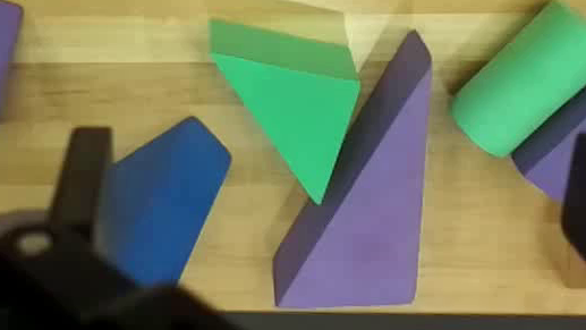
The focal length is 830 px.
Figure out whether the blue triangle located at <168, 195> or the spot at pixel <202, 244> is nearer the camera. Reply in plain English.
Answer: The blue triangle located at <168, 195>, it seems.
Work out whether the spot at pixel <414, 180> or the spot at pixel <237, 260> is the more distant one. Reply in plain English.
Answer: The spot at pixel <237, 260>, by depth.
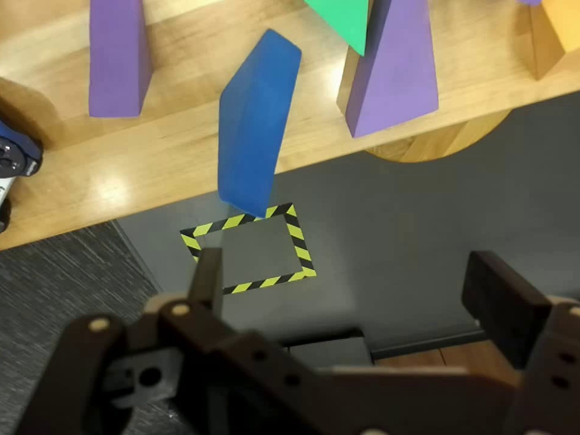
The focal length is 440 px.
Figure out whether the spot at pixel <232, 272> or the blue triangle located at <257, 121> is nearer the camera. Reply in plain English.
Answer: The blue triangle located at <257, 121>, it seems.
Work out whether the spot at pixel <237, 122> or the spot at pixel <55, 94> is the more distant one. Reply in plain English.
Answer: The spot at pixel <55, 94>, by depth.
